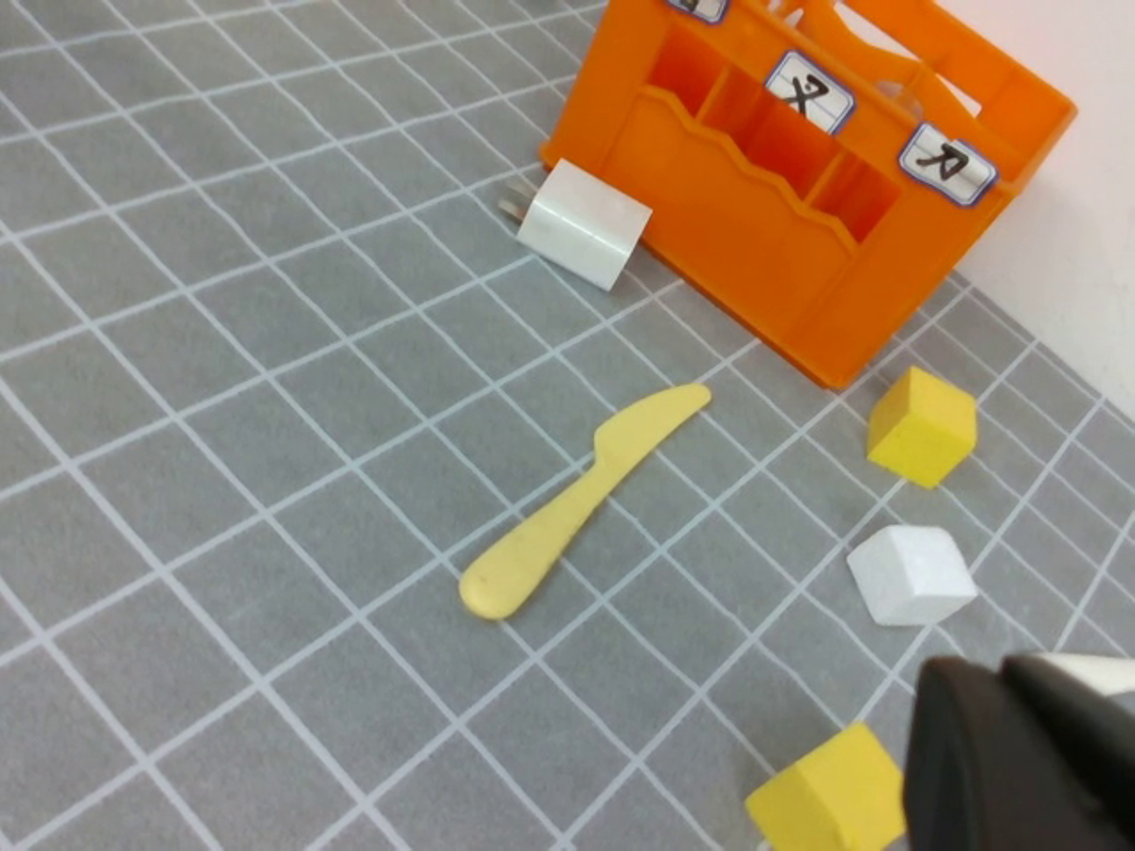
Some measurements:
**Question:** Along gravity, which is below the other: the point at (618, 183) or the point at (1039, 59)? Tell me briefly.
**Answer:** Of the point at (618, 183) and the point at (1039, 59), the point at (618, 183) is lower.

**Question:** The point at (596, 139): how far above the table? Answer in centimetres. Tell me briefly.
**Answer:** The point at (596, 139) is 3.4 cm above the table.

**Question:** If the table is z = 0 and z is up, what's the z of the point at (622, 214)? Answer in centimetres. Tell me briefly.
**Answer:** The point at (622, 214) is 2.6 cm above the table.

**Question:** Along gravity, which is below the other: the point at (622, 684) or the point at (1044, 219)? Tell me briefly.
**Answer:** Of the point at (622, 684) and the point at (1044, 219), the point at (622, 684) is lower.

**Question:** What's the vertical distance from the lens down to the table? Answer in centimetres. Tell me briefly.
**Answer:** The lens's height over the table is 29.7 cm.

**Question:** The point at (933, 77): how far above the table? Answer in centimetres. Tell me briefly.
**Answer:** The point at (933, 77) is 10.1 cm above the table.

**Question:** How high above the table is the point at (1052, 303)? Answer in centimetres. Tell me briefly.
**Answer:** The point at (1052, 303) is 2.1 cm above the table.

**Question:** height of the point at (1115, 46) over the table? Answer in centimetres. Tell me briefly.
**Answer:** The point at (1115, 46) is 14.1 cm above the table.

